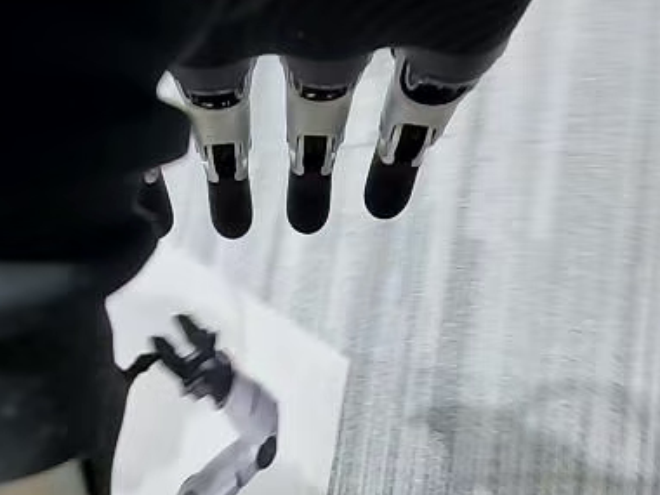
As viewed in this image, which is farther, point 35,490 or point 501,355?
point 501,355

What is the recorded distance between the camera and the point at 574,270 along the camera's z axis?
22.47 inches

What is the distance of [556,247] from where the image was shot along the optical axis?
58.2cm

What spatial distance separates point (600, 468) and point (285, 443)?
0.30 metres

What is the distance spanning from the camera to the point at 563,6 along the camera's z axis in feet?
2.15

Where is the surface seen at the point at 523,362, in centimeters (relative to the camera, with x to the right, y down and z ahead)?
(19.8, 12.0, 55.6)

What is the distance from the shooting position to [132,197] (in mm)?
62

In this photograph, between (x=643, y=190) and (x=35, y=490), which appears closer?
(x=35, y=490)

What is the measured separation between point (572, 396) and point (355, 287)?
0.25 meters

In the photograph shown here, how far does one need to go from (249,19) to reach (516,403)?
1.797ft

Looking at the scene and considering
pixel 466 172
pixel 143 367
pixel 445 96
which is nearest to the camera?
pixel 445 96

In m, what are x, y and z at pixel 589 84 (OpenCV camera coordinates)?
(0.274, -0.171, 0.622)

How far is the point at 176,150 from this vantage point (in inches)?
2.65

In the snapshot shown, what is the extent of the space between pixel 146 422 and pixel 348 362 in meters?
0.35

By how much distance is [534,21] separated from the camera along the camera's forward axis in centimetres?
66.1

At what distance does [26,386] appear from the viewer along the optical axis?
2.37 inches

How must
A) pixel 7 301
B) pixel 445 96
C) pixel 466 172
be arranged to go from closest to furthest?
pixel 7 301 < pixel 445 96 < pixel 466 172

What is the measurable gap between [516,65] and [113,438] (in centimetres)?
66.8

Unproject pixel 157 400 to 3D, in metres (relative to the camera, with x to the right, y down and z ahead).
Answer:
(-0.101, 0.089, 0.290)

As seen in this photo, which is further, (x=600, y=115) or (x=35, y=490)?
(x=600, y=115)

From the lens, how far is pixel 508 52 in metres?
0.66

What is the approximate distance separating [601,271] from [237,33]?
0.57 metres

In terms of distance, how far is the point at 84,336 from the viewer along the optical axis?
6.4 centimetres
